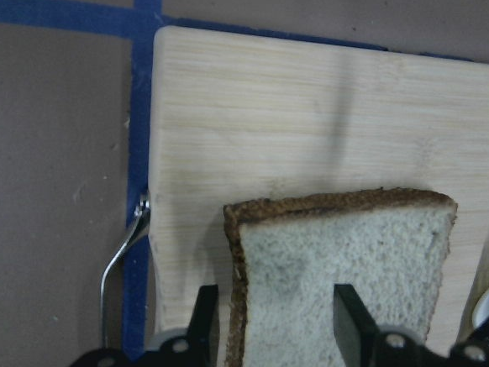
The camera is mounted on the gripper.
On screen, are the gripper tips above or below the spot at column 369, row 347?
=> above
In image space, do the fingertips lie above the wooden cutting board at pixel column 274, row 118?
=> no
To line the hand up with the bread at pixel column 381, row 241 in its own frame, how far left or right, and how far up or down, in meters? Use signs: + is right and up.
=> 0.047, 0.023
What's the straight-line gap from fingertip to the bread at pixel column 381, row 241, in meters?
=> 0.054
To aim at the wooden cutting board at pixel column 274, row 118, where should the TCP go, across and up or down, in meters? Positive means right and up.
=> -0.001, 0.076
